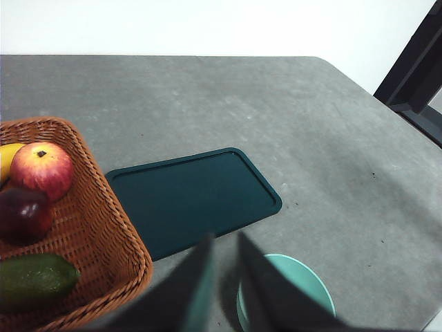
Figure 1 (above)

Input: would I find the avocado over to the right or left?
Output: left
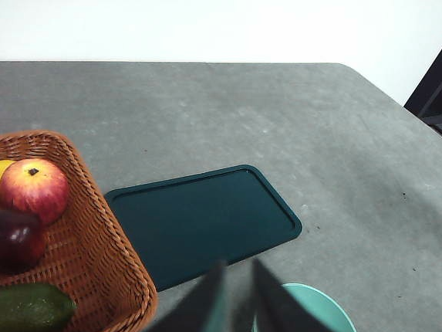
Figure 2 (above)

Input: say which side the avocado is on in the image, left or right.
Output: left
